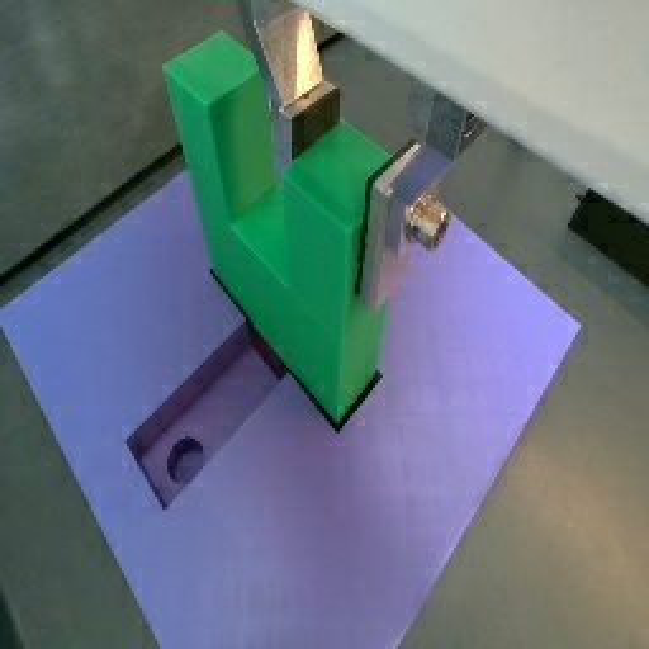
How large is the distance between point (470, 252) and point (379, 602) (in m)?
0.156

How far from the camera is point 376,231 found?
0.117 m

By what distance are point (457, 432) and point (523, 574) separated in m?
0.082

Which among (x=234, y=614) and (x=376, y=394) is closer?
(x=234, y=614)

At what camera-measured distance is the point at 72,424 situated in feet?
0.627

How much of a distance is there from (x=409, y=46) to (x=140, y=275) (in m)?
0.195

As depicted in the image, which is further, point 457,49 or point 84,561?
point 84,561

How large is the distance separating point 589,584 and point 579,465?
0.051 meters

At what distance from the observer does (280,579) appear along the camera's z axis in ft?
0.542

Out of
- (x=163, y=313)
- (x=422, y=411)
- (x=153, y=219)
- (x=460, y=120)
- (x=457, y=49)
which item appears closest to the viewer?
(x=457, y=49)

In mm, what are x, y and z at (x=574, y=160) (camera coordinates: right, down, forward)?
(41, -20, 63)

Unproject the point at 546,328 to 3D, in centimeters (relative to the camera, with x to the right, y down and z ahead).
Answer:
(12.7, 0.0, 21.7)

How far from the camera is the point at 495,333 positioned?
0.708 ft

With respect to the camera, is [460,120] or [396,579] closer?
[460,120]

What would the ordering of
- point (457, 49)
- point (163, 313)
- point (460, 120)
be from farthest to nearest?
point (163, 313), point (460, 120), point (457, 49)

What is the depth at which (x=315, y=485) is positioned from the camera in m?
0.181

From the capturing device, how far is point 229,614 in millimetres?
160

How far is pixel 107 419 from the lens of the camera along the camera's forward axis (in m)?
0.192

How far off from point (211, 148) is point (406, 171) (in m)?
0.088

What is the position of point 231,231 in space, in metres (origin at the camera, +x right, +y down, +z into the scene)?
(-0.039, -0.033, 0.184)

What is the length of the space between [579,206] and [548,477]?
170mm

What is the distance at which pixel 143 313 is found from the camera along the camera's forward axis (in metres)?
0.218

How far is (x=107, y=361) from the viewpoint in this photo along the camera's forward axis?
0.673 ft
